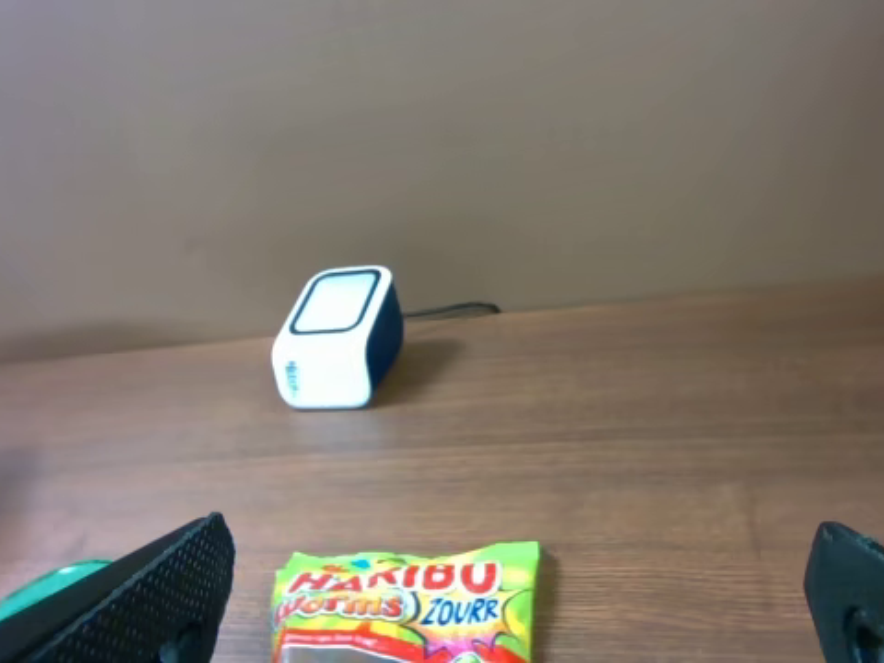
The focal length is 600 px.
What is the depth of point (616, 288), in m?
0.622
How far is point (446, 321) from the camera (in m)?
0.649
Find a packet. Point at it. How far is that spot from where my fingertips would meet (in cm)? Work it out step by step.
Where the fingertips would meet: pixel (518, 548), depth ≈ 9.5 cm
Packet: pixel (367, 606), depth ≈ 27.7 cm
Ahead = object depth - fingertip depth = 27.7 - 9.5 = 18.2 cm
Right of the fingertips ≈ -7.1 cm
Down from the fingertips ≈ 9.4 cm
Distance = √(ahead² + right² + down²) = √(18.2² + (-7.1)² + 9.4²) = 21.7 cm
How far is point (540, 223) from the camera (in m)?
0.599
